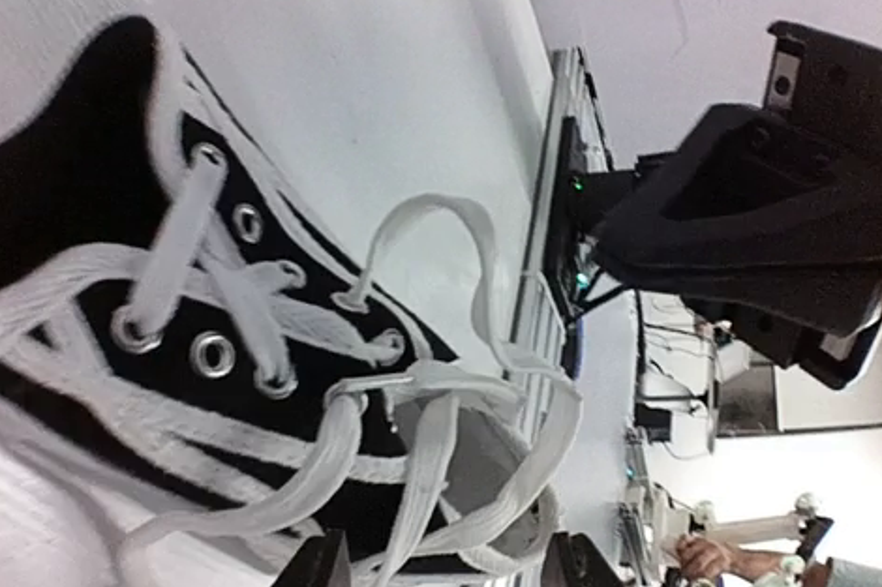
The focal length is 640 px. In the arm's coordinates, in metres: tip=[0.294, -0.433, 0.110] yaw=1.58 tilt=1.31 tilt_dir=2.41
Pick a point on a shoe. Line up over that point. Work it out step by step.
Shoe: at (106, 282)
Going straight down, the gripper lands at: (232, 531)
Offset right in the image ≈ -0.034 m
Offset up in the image ≈ 0.042 m
Image right, in the arm's axes = (cos(yaw), sin(yaw)) = (cos(1.58), sin(1.58)) = (-0.009, 1.000)
Image up, in the arm's axes = (-sin(yaw), cos(yaw)) = (-1.000, -0.009)
Move = offset right × image right + offset up × image up = -0.034 × (-0.009, 1.000) + 0.042 × (-1.000, -0.009) = (-0.042, -0.034) m
New position = tip + move = (0.294, -0.433) + (-0.042, -0.034) = (0.252, -0.467) m
Length of the move = √((-0.042)² + (-0.034)²) = 0.054 m
Already lined up (within 0.02 m)? 0.054 ≥ 0.02, so no
